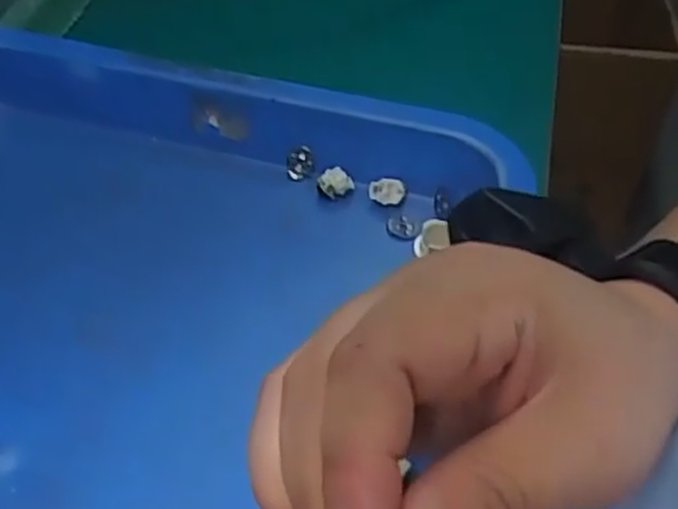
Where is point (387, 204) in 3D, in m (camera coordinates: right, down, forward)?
(0.024, -0.025, 0.397)

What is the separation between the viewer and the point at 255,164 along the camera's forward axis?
1.387 ft

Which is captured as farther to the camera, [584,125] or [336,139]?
[584,125]

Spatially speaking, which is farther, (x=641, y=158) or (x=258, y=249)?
(x=641, y=158)

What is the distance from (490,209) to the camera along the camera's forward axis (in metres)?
0.253

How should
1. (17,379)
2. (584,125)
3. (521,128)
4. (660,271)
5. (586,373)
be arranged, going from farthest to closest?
(521,128) → (584,125) → (17,379) → (660,271) → (586,373)

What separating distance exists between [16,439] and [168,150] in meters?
0.177

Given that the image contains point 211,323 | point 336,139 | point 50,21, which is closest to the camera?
point 211,323

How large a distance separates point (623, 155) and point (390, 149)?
35.55 inches

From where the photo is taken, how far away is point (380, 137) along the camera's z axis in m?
0.399

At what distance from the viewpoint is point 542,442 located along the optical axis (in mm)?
177

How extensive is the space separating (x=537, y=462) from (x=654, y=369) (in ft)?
0.144

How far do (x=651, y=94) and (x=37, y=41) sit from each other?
0.930 m

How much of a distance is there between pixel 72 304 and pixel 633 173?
3.411 feet

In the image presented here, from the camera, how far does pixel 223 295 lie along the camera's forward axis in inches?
15.09

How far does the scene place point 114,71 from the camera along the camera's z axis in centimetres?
42.6

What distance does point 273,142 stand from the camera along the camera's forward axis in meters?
0.418

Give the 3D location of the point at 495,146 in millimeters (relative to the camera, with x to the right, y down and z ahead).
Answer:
(73, -51, 377)

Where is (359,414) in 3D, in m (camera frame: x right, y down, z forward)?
(0.004, 0.032, 0.159)

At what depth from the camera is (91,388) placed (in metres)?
0.334

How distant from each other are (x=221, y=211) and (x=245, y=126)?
0.047m

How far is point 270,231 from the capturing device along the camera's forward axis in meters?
0.405

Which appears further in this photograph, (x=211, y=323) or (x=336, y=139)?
(x=336, y=139)
